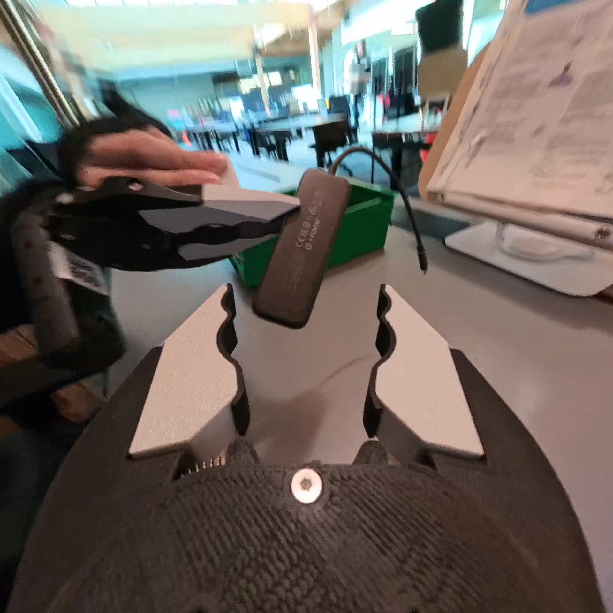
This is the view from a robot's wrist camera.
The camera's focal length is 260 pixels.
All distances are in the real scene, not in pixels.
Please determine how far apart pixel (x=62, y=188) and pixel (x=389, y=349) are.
Around 0.29 m.
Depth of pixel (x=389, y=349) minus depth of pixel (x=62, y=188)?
Around -0.12 m.
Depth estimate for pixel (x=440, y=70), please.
Around 1.53 m.
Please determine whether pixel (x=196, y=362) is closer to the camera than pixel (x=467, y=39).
Yes.
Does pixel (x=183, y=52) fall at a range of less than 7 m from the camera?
Yes.
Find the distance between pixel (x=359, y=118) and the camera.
Around 4.82 m.
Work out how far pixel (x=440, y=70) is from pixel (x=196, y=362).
Around 2.20 m.
